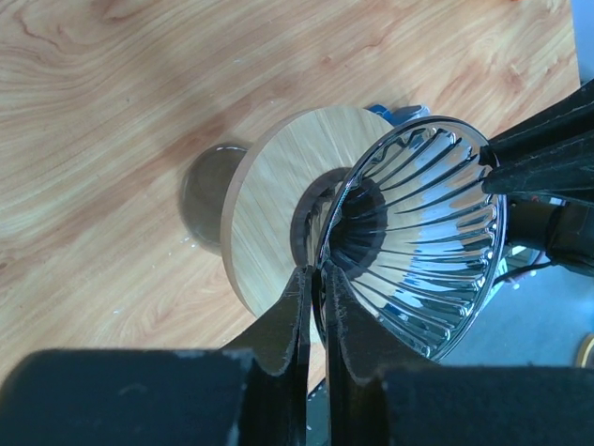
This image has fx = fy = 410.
Question: closest to cam between point (438, 143) and point (482, 91)?
Answer: point (438, 143)

Question: From the camera, how far is point (202, 247) (centimeters)?
Answer: 31.7

Question: Any idea how far point (202, 247) is from point (36, 306) (centimeters)?
Answer: 11.2

Question: Is point (164, 230) nearer to the point the photo was taken from than point (302, 286)? (Y/N)
Answer: N.

Question: From where this photo was taken, how far away is point (36, 306) (centimeters)?
Answer: 26.6

Question: What's the depth of point (247, 135) in this frame (centimeters)?
Answer: 32.0

Question: Now find how far point (482, 91) is from point (247, 135). Report lengths in centimeters.
Answer: 30.8

Question: How much is the distance from point (302, 286) to point (438, 143) (centimeters)?
Answer: 8.7

